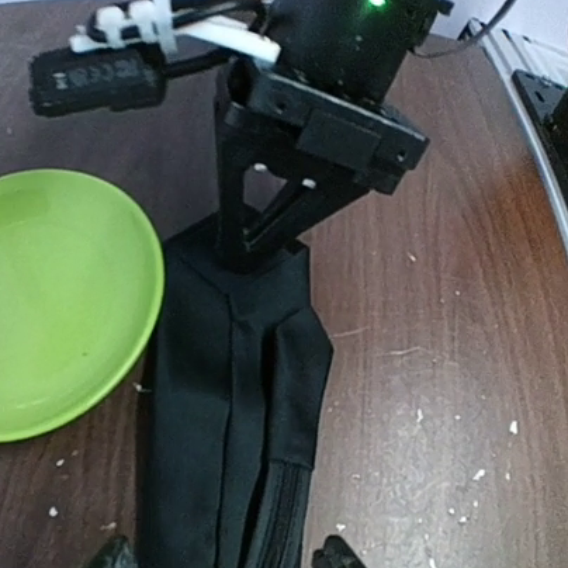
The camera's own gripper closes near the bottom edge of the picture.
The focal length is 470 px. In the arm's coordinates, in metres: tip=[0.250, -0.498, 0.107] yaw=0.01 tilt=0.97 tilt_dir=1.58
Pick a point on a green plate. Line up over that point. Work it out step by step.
Green plate: pixel (21, 298)
Spot straight below the gripper: (224, 565)
Offset right in the picture ≈ -0.102 m
Offset up in the picture ≈ 0.118 m
Picture right, in the arm's axes = (cos(yaw), sin(yaw)) = (cos(0.01), sin(0.01)) = (1.000, 0.010)
Picture up, in the arm's axes = (-sin(yaw), cos(yaw)) = (-0.010, 1.000)
Move = offset right × picture right + offset up × picture up = -0.102 × (1.000, 0.010) + 0.118 × (-0.010, 1.000) = (-0.103, 0.117) m
Target = tip + move = (0.250, -0.498) + (-0.103, 0.117) = (0.147, -0.381) m
Distance to move = √((-0.103)² + 0.117²) = 0.156 m
Lined up already (within 0.02 m)? 0.156 ≥ 0.02, so no
